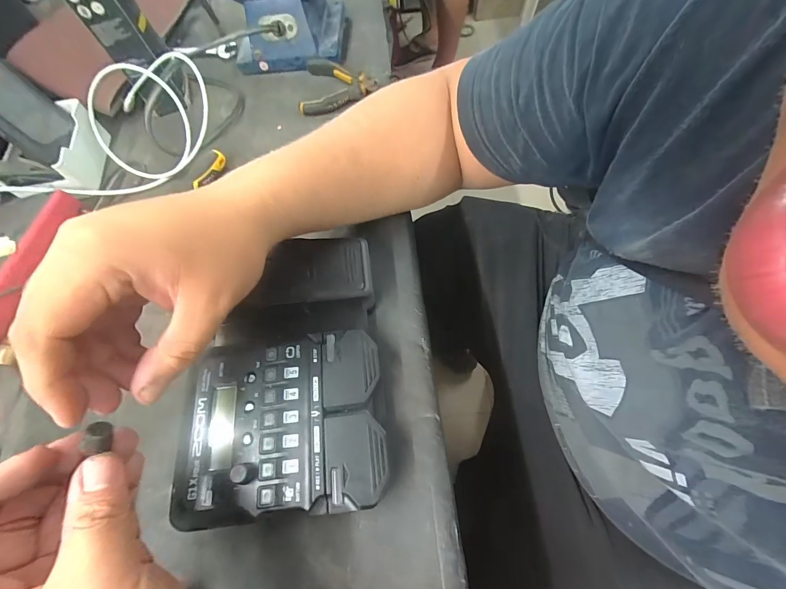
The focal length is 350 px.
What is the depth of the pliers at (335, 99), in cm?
44.3
